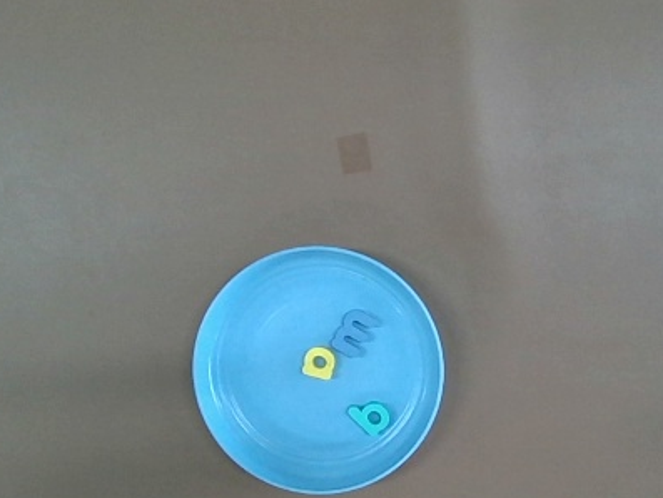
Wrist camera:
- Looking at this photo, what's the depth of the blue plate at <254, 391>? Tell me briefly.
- Roughly 53.3 cm from the viewpoint.
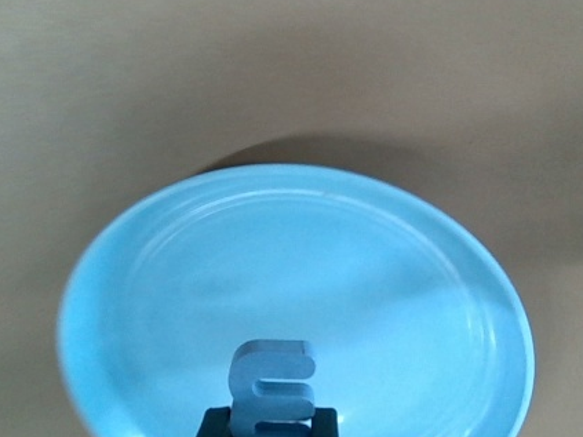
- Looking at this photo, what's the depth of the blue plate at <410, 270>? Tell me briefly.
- Roughly 21.6 cm from the viewpoint.
